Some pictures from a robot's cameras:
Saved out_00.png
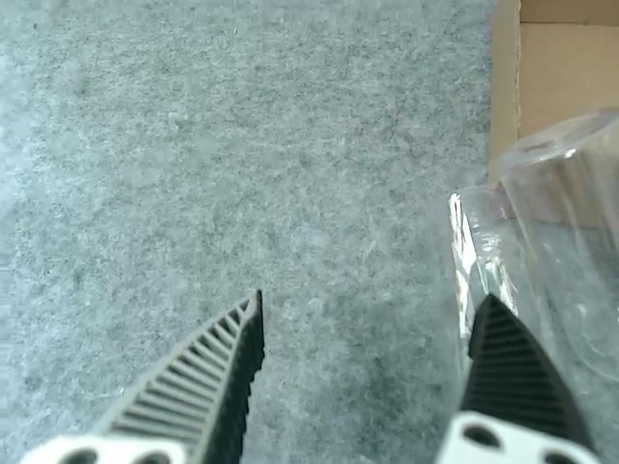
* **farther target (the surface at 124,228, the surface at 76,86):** the surface at 76,86
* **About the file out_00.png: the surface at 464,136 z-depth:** 262 millimeters
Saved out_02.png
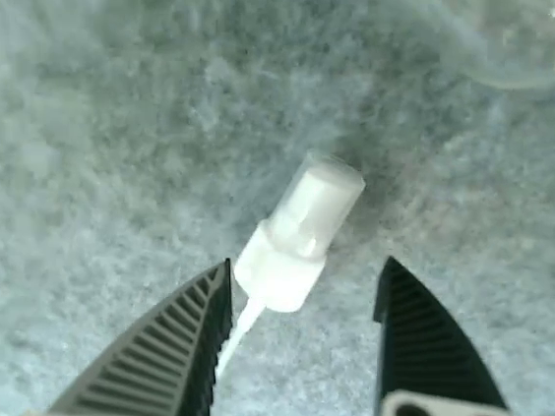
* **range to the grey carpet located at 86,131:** 141 millimeters
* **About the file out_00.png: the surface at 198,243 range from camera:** 253 millimeters
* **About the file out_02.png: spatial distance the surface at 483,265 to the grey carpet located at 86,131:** 136 millimeters
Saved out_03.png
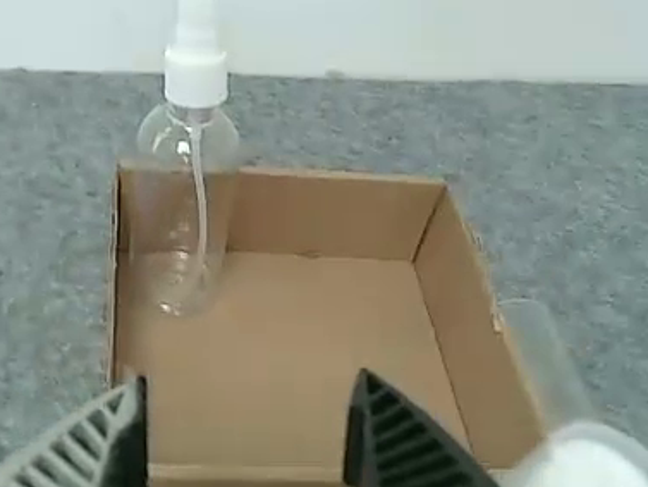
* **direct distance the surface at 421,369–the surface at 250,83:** 225 millimeters
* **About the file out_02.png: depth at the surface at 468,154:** 132 millimeters
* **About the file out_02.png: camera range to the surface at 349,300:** 156 millimeters
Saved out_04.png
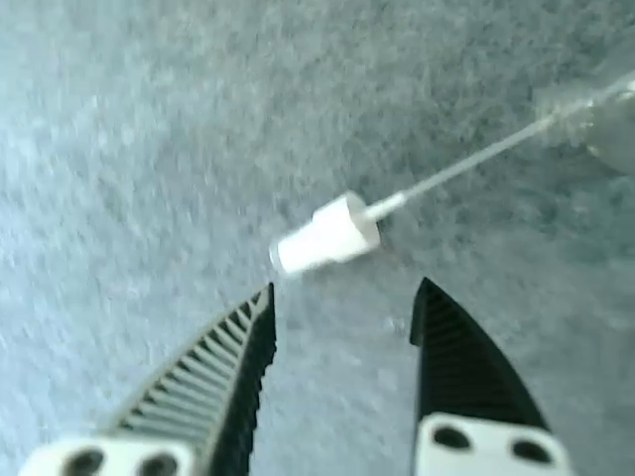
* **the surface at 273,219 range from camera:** 208 millimeters
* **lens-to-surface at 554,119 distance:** 166 millimeters
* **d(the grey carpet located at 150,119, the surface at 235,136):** 50 millimeters
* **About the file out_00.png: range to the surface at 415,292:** 228 millimeters
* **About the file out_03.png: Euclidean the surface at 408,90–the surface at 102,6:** 200 millimeters
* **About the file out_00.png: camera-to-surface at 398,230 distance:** 243 millimeters
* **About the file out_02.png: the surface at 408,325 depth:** 101 millimeters
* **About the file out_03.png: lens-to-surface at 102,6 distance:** 449 millimeters
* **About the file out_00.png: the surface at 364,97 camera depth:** 284 millimeters
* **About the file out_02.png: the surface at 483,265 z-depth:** 148 millimeters
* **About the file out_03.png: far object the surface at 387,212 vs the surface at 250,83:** the surface at 250,83
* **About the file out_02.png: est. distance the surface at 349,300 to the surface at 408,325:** 55 millimeters
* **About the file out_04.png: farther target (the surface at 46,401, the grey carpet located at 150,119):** the surface at 46,401
